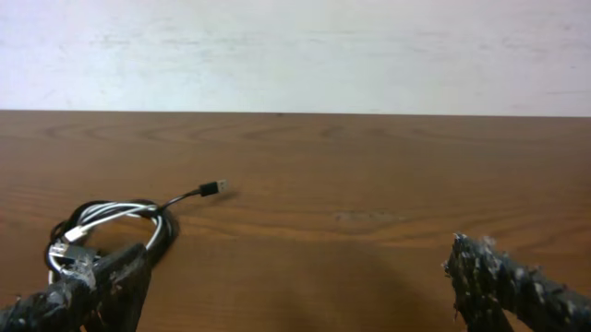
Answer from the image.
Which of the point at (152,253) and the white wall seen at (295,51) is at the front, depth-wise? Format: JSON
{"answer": "point at (152,253)"}
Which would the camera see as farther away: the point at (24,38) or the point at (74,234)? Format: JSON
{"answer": "point at (24,38)"}
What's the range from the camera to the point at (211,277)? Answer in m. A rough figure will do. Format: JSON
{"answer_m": 0.29}
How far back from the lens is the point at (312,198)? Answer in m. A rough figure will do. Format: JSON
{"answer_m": 0.39}
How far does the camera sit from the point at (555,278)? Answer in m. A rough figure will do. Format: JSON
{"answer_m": 0.28}
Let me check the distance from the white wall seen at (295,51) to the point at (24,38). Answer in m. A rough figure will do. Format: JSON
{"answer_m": 0.54}
